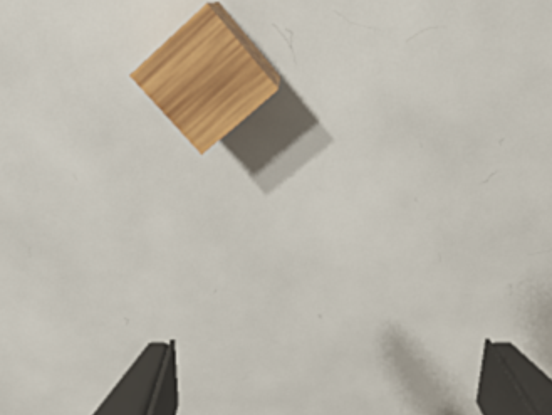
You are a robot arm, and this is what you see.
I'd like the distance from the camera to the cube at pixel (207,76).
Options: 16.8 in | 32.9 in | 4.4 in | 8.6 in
8.6 in
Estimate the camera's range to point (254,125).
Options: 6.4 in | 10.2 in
10.2 in
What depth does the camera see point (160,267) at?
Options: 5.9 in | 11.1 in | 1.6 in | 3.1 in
11.1 in
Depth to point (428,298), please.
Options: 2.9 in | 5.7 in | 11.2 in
11.2 in
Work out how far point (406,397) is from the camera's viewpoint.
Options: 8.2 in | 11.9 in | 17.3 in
11.9 in
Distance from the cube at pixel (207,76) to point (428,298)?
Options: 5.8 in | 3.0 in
5.8 in
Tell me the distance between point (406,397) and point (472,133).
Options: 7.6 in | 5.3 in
5.3 in
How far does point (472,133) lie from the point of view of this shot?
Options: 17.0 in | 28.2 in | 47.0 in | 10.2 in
10.2 in
